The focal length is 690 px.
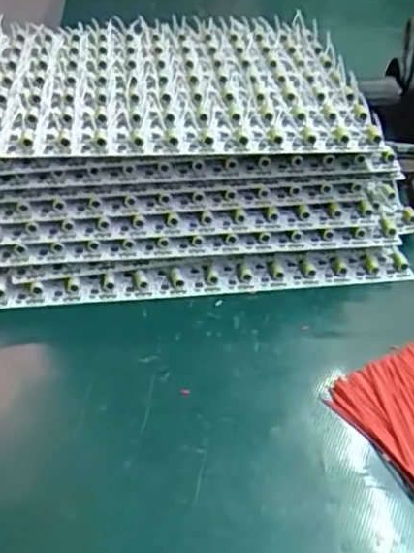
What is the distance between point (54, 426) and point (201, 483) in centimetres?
8.7

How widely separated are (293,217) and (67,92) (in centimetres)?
18.8

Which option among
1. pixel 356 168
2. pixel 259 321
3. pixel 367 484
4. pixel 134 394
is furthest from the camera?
pixel 356 168

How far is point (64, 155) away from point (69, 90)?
0.09m

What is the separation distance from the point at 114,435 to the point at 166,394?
1.58 inches

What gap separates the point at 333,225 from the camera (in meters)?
0.47

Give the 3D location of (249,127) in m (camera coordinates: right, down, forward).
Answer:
(0.029, -0.100, 0.482)

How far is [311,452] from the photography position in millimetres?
349

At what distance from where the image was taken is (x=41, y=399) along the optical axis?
0.38 m

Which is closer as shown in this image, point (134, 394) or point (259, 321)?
point (134, 394)

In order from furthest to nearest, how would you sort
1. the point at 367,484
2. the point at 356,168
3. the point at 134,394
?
the point at 356,168 > the point at 134,394 > the point at 367,484

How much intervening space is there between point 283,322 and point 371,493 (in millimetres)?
137

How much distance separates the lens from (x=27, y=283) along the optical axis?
44.6 centimetres

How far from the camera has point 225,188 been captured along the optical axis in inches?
18.62

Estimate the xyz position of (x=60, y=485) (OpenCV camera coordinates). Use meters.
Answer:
(-0.071, 0.101, 0.329)

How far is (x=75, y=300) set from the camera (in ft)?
1.46

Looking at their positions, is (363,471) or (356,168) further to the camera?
(356,168)

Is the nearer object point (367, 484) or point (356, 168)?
point (367, 484)

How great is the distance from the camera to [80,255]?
0.45 m

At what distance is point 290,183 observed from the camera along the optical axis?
0.48 meters

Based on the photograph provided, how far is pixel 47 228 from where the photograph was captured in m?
0.45

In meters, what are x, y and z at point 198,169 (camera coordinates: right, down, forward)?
(-0.005, -0.069, 0.466)
